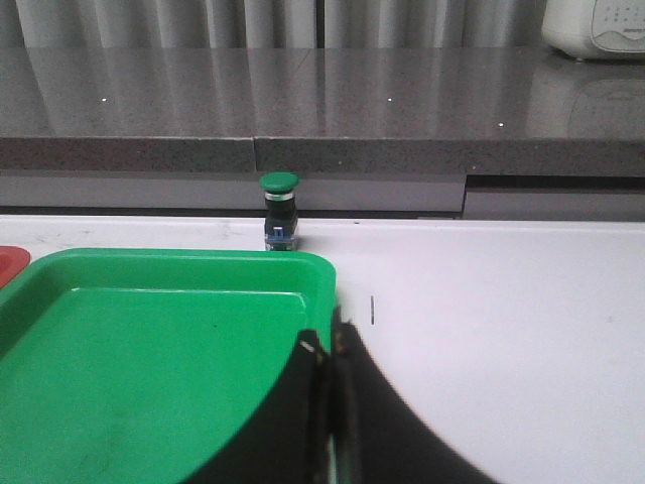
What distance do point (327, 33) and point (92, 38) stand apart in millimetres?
522

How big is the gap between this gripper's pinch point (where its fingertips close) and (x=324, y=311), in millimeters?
249

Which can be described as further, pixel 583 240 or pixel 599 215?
pixel 599 215

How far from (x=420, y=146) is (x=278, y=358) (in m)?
0.265

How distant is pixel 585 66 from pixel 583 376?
658 mm

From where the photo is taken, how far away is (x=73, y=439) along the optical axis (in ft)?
0.981

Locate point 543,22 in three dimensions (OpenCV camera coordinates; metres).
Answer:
(0.410, -0.379, 0.915)

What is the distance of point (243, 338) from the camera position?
1.239 ft

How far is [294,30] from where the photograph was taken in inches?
41.42

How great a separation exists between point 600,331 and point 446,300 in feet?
0.375

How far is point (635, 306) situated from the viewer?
1.340ft

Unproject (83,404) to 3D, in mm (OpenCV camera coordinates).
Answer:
(-152, 112, 322)

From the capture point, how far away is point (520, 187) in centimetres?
53.5

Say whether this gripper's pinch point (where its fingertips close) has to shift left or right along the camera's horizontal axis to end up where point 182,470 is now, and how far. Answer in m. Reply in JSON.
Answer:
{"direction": "left", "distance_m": 0.079}

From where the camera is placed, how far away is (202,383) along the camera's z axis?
1.105ft

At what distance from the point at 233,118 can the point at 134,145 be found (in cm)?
11.5

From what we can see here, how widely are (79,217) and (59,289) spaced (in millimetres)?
167

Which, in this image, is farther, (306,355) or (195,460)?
(195,460)

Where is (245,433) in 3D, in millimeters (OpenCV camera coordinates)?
(-11, 30, 73)

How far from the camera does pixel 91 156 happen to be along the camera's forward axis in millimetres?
532

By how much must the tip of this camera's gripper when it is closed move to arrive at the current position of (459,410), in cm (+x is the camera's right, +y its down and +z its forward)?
(8.6, 8.3, 20.0)

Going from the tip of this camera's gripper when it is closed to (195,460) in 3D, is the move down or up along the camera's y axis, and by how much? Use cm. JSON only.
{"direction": "down", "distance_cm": 9.9}

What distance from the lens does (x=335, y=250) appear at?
0.496m

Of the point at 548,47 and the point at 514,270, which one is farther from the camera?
the point at 548,47

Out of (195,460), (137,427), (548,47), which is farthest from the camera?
(548,47)

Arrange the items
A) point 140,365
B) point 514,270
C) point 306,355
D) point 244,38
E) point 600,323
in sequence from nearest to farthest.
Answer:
point 306,355, point 140,365, point 600,323, point 514,270, point 244,38

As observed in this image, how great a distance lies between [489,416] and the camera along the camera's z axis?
31.2cm
